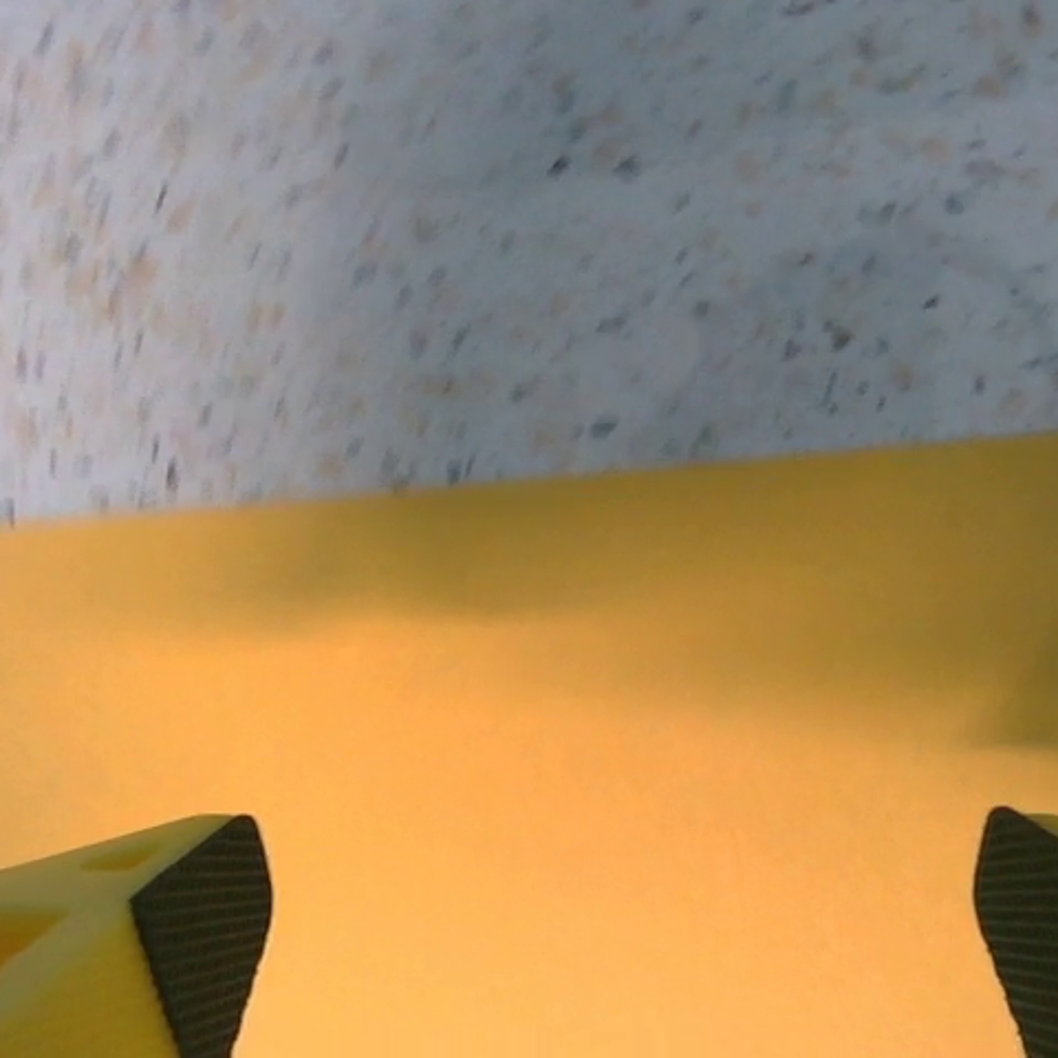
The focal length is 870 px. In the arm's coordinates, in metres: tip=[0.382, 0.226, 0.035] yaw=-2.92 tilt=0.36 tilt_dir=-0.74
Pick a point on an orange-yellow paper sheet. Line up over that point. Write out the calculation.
Orange-yellow paper sheet: at (624, 765)
Where the gripper would land: (663, 761)
Gap right in the image: about -0.005 m
Gap up in the image: about -0.001 m
Image right, in the arm's axes = (cos(yaw), sin(yaw)) = (cos(-2.92), sin(-2.92)) = (-0.976, -0.220)
Image up, in the arm's axes = (-sin(yaw), cos(yaw)) = (0.220, -0.976)
Move = gap right * image right + gap up * image up = -0.005 * (-0.976, -0.220) + (-0.001) * (0.220, -0.976) = (0.005, 0.002) m
New position = tip + move = (0.382, 0.226) + (0.005, 0.002) = (0.387, 0.228) m
Distance to move = sqrt(0.005^2 + 0.002^2) = 0.005 m
Already lined up (within 0.02 m)? 0.005 < 0.02, so yes
